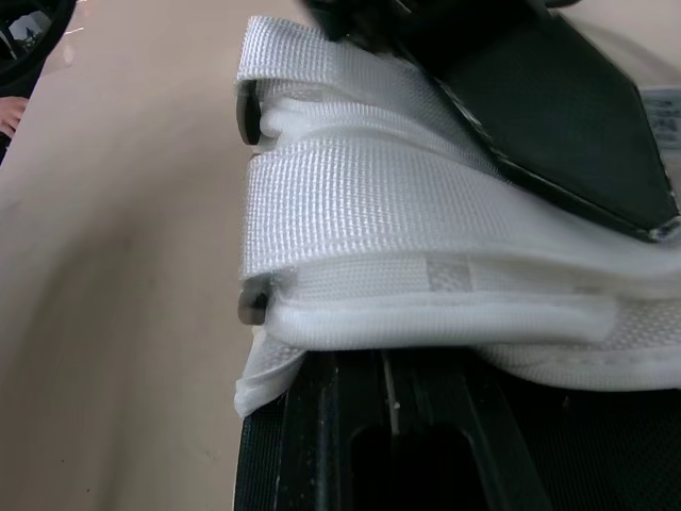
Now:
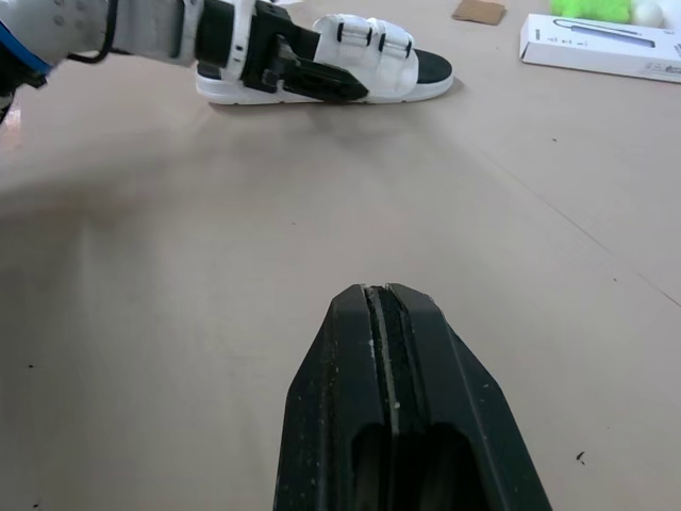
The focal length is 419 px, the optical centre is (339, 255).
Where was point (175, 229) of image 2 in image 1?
[189, 125]
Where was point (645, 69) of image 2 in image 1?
out of view
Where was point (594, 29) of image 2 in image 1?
out of view
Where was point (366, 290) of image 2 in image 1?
on the gripper
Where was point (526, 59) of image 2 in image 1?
out of view
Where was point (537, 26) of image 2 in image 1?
out of view
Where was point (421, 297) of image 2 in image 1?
on the gripper
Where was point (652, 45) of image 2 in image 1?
out of view
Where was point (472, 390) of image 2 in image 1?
on the gripper
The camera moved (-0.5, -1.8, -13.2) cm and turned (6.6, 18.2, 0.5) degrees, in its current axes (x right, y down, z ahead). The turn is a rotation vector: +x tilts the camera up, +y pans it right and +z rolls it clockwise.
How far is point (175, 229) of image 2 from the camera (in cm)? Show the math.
Same point in image 1: (189, 125)
Lens distortion: small
Without the rotation = (189, 125) rotated by (-6.6, -18.2, -0.5) degrees = (20, 160)
Parallax in x = 20 - 175 = -155 px
Pixels from centre = 20 - 339 = -319 px
Depth = (focal length * move right - pixels from centre * move ahead) / parallax = (419 * (-0.5) - (-319) * (-13.2)) / (-155) = (-209.5 - 4210.8) / (-155) = -4420.3 / (-155) = 28.5 cm
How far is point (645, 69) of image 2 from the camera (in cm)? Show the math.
Same point in image 1: out of view, so can't triangulate
Depth ~ 47.6 cm
